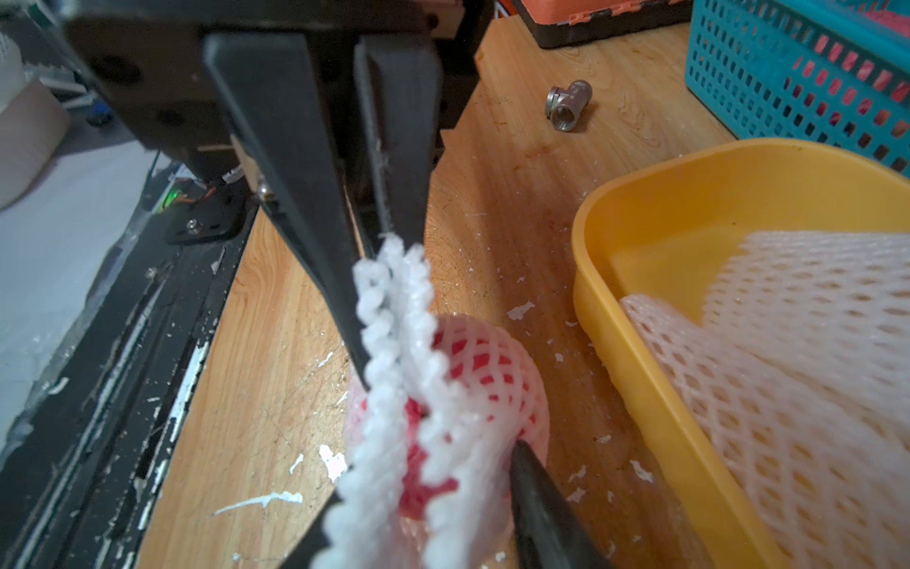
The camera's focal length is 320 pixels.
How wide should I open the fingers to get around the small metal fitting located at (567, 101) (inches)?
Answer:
To fit around the small metal fitting located at (567, 101), the fingers should spread 1.4in.
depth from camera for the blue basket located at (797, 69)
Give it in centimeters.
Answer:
The range from the camera to the blue basket located at (797, 69) is 20.6cm.
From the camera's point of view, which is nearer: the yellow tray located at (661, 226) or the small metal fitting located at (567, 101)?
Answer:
Comparing the yellow tray located at (661, 226) and the small metal fitting located at (567, 101), the smaller distance from the camera belongs to the yellow tray.
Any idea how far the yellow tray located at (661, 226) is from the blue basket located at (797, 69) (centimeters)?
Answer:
The estimated distance from the blue basket located at (797, 69) to the yellow tray located at (661, 226) is 12.5cm.
